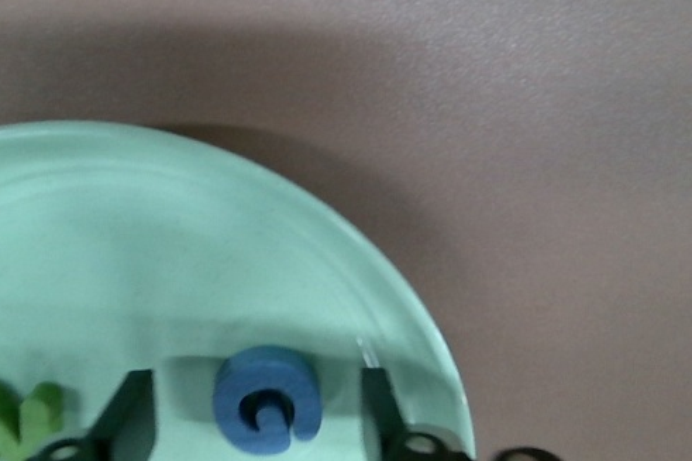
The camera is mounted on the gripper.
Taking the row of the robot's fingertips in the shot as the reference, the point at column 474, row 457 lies below it.
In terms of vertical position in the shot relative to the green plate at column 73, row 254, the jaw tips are further down.
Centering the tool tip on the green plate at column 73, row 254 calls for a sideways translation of 51 mm left.
